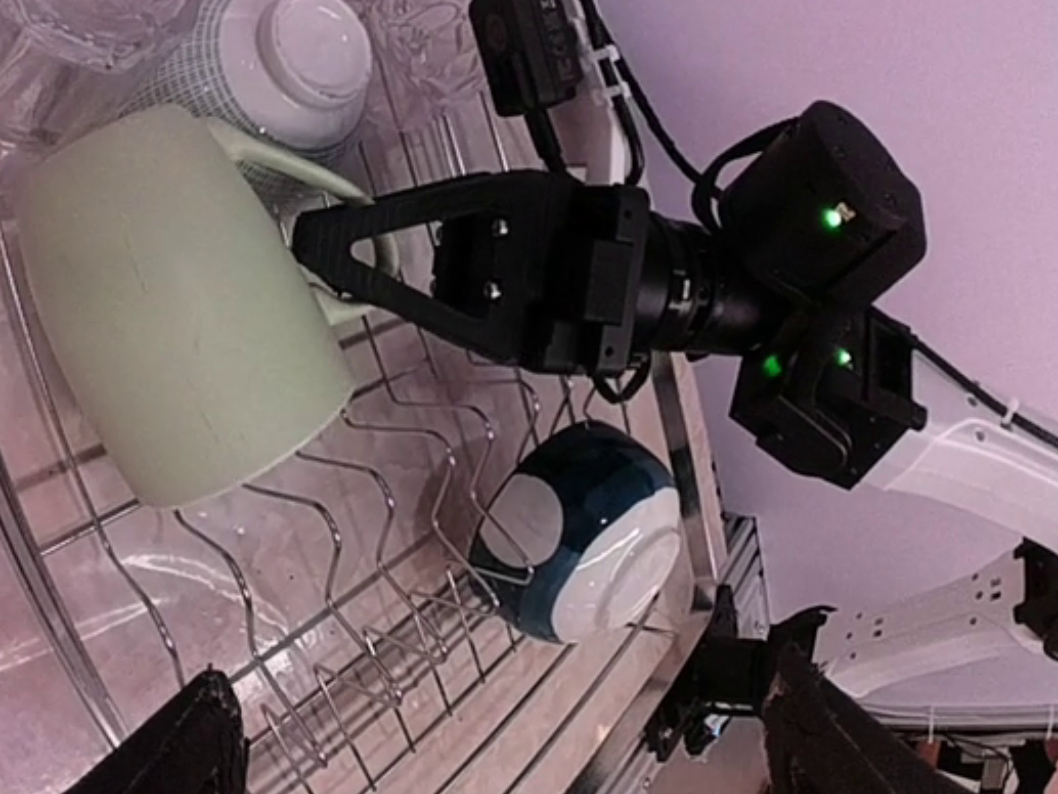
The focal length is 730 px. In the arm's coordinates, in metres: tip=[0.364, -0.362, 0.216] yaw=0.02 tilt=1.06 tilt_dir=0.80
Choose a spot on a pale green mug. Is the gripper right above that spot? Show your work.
Pale green mug: pixel (185, 318)
Spot straight below the gripper: (53, 573)
Error right in the image ≈ 0.003 m
Error up in the image ≈ 0.077 m
Image right, in the arm's axes = (cos(yaw), sin(yaw)) = (cos(0.02), sin(0.02)) = (1.000, 0.020)
Image up, in the arm's axes = (-sin(yaw), cos(yaw)) = (-0.020, 1.000)
Move = error right * image right + error up * image up = 0.003 * (1.000, 0.020) + 0.077 * (-0.020, 1.000) = (0.001, 0.077) m
New position = tip + move = (0.364, -0.362) + (0.001, 0.077) = (0.365, -0.285) m
Length of the move = sqrt(0.001^2 + 0.077^2) = 0.077 m
Lined up (within 0.02 m)? 0.077 >= 0.02, so no
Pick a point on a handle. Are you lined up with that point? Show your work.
Handle: pixel (238, 144)
Spot straight below the gripper: (53, 573)
Error right in the image ≈ 0.024 m
Error up in the image ≈ 0.141 m
Image right, in the arm's axes = (cos(yaw), sin(yaw)) = (cos(0.02), sin(0.02)) = (1.000, 0.020)
Image up, in the arm's axes = (-sin(yaw), cos(yaw)) = (-0.020, 1.000)
Move = error right * image right + error up * image up = 0.024 * (1.000, 0.020) + 0.141 * (-0.020, 1.000) = (0.021, 0.141) m
New position = tip + move = (0.364, -0.362) + (0.021, 0.141) = (0.385, -0.221) m
Length of the move = sqrt(0.021^2 + 0.141^2) = 0.143 m
Lined up (within 0.02 m)? 0.143 >= 0.02, so no
